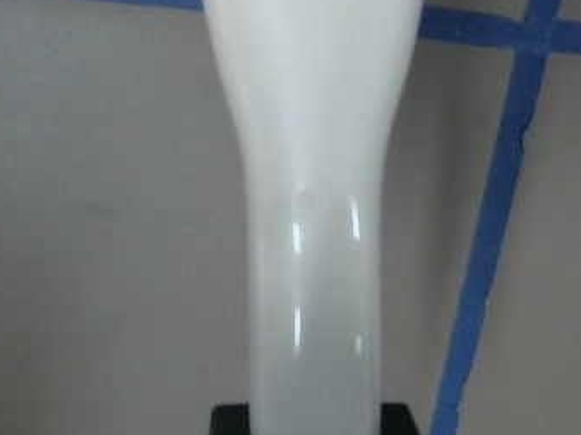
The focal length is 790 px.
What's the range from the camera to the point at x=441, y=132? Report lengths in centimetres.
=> 25.0 centimetres.
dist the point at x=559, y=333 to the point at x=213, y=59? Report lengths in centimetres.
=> 15.1 centimetres.
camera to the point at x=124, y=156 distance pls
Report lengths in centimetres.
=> 25.1 centimetres.
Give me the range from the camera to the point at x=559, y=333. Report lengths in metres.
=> 0.279 metres.
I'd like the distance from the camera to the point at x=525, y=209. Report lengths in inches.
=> 10.3 inches.
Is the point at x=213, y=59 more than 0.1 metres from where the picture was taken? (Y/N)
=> Y.
